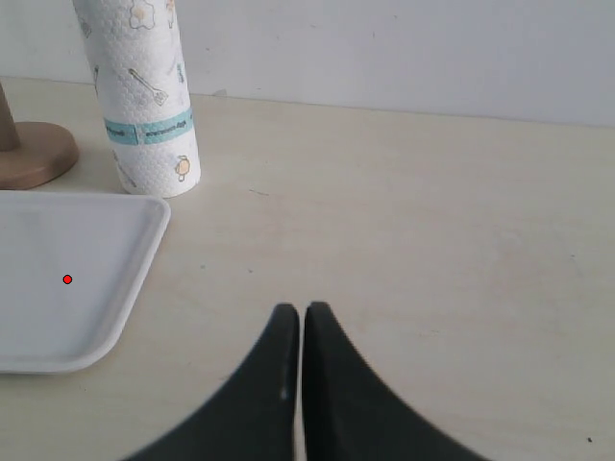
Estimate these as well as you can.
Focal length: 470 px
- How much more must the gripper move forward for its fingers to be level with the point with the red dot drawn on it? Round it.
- The point with the red dot drawn on it: 23 centimeters.
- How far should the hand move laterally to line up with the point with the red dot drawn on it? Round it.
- That's 18 centimeters to the left.
